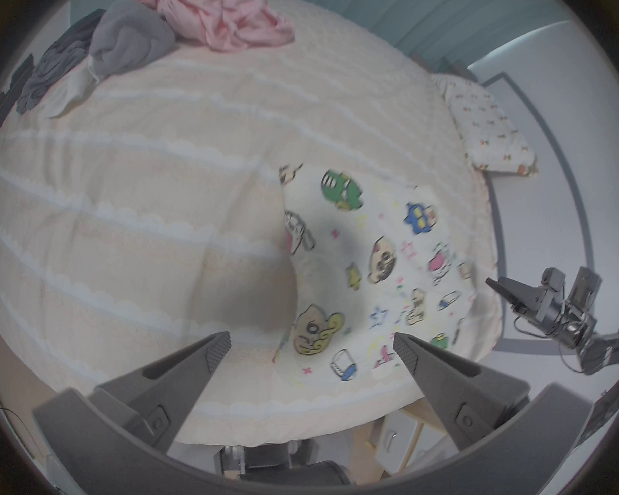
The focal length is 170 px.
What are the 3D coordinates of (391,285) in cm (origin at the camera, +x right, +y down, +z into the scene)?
(8.8, 4.1, 17.3)

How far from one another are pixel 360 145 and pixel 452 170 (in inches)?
14.13

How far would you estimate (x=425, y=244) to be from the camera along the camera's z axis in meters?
0.202

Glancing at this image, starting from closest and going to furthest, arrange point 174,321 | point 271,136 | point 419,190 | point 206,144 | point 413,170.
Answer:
point 174,321, point 206,144, point 271,136, point 419,190, point 413,170

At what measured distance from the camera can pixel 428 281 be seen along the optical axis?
0.196 metres

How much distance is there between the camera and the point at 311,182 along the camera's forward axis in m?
0.160

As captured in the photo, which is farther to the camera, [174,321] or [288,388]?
[288,388]

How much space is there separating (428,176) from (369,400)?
0.408m

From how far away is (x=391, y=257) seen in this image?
180 millimetres

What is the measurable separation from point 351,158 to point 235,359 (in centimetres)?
26.4

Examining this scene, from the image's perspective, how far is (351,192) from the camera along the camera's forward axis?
17.3 cm

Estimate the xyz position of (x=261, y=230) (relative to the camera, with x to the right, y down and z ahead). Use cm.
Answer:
(-4.4, -1.6, 15.5)

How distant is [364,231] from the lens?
0.549 ft

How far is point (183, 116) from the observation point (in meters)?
0.137

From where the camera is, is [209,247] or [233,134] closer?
[209,247]

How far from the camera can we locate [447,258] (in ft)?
0.677

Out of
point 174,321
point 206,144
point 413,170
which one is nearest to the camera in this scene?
point 174,321

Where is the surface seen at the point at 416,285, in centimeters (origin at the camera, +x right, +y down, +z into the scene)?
(13.0, 4.7, 18.9)

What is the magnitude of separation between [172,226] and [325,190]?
14.2cm

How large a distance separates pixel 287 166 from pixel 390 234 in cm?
13.3

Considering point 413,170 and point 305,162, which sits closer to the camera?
point 305,162

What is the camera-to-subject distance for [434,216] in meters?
0.215

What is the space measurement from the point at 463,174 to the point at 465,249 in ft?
0.953
